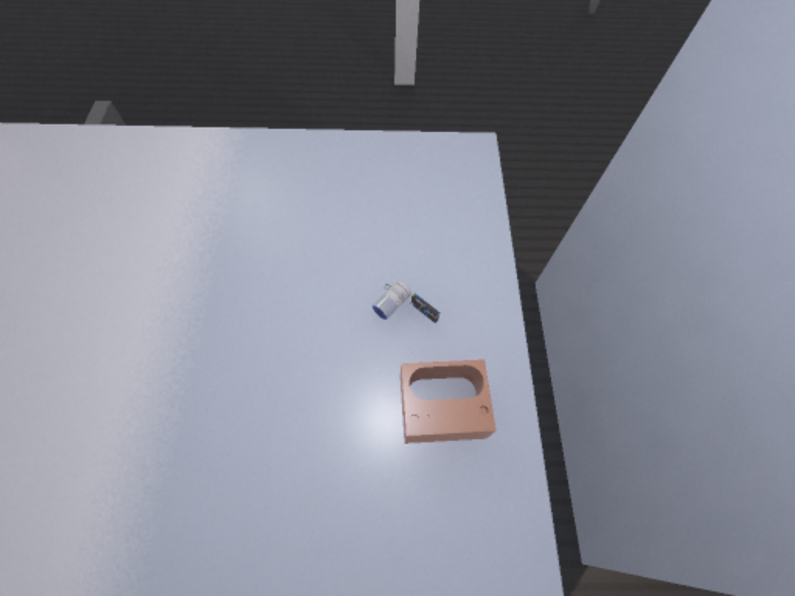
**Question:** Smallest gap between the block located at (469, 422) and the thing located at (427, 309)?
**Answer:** roughly 8.6 cm

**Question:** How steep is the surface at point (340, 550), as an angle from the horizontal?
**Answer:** roughly 0 deg

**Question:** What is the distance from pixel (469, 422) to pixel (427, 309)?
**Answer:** roughly 19.3 cm

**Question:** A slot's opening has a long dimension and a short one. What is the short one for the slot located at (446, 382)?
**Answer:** roughly 4.8 cm

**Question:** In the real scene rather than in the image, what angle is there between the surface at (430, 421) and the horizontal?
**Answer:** roughly 0 deg

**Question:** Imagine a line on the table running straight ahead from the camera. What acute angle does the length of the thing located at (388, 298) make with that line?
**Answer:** roughly 38 deg

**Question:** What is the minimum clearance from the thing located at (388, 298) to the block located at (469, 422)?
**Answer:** roughly 9.3 cm

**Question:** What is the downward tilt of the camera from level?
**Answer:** roughly 62 deg

